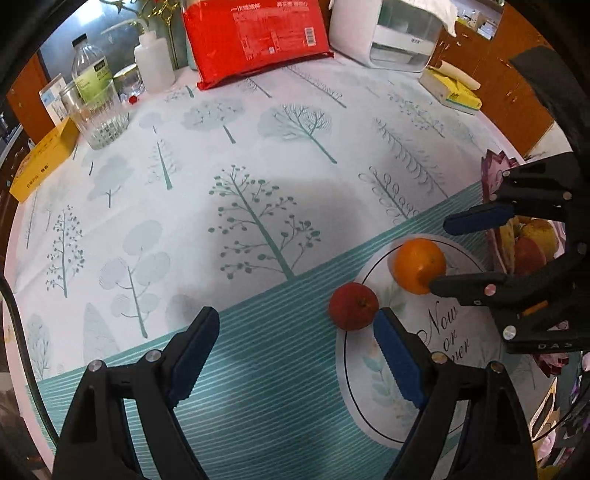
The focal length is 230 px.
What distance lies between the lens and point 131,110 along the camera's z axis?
263 mm

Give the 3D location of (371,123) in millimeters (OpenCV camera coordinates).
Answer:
(105, -170, 260)

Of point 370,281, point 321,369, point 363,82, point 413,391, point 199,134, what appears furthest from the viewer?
point 363,82

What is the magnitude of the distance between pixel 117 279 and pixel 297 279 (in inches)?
6.33

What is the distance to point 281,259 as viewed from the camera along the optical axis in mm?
176

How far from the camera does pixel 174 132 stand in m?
0.233

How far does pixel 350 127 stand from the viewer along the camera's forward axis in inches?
9.87

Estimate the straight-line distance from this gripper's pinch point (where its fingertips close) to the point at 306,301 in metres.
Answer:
0.036

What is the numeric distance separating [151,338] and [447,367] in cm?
18.9

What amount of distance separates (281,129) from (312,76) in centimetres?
18.3

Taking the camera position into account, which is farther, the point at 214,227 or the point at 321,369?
the point at 214,227

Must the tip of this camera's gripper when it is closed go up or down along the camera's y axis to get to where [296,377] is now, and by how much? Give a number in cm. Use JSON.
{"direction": "down", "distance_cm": 5.5}

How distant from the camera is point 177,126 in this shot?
23.7cm

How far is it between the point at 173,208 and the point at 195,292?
85 mm

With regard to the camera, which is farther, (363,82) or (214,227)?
(363,82)

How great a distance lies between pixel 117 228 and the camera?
17.6 centimetres

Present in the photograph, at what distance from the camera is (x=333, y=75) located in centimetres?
31.7

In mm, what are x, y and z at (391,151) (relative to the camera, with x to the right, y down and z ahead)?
(120, -119, 239)

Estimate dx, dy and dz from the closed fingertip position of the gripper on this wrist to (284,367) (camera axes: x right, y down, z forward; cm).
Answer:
(-0.6, 4.8, 1.4)

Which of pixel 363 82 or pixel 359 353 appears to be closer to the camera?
pixel 359 353

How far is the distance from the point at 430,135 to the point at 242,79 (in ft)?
1.038

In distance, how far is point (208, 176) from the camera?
20.5 cm

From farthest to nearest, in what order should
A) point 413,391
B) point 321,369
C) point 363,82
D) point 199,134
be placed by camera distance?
point 363,82, point 199,134, point 321,369, point 413,391

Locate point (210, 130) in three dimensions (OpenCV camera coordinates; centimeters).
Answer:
(-10.0, -14.5, 23.4)

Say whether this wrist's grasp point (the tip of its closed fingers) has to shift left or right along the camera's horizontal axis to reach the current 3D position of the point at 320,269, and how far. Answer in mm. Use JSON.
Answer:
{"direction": "right", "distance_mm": 21}

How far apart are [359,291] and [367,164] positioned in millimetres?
149

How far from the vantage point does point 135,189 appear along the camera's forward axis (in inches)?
7.67
